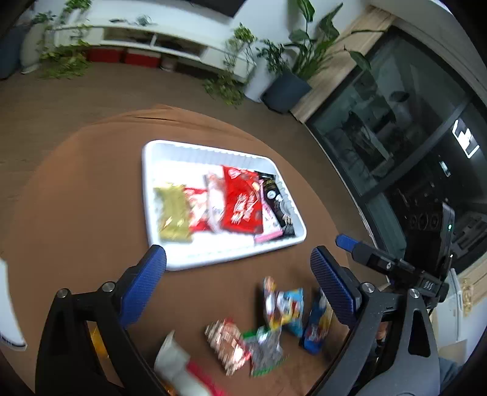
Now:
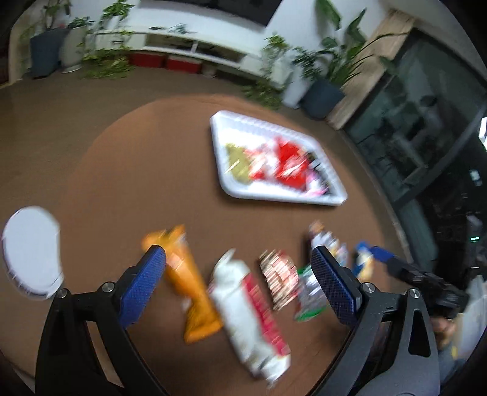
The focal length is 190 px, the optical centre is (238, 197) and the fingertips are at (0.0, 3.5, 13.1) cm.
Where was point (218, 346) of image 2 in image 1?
out of view
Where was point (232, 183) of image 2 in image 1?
[166, 245]
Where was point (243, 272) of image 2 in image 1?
[186, 358]
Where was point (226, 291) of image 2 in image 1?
[172, 373]
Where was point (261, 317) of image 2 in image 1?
[211, 389]
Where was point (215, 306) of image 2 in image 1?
[164, 382]
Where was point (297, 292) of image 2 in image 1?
[250, 354]
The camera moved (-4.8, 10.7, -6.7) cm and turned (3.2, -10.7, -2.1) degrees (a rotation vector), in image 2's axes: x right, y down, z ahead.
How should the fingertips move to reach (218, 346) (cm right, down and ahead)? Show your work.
Match in image 1: out of view, so can't triangulate
Estimated depth: about 18.3 cm
Right of the camera: about -2.5 cm
Down from the camera: about 18.8 cm
From the fingertips = (right, down, depth) - fingertips = (-2.5, 18.8, 18.3) - (0.0, 3.5, 13.1) = (-2.5, 15.3, 5.2) cm
Between the fingers? no
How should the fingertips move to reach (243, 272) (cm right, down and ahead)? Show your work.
Match in image 1: (186, 358)
Lens distortion: too large to triangulate
Estimated depth: about 23.2 cm
Right of the camera: about 0.7 cm
Down from the camera: about 9.8 cm
From the fingertips = (right, down, depth) - fingertips = (0.7, 9.8, 23.2) - (0.0, 3.5, 13.1) = (0.7, 6.3, 10.1) cm
Between the fingers? no
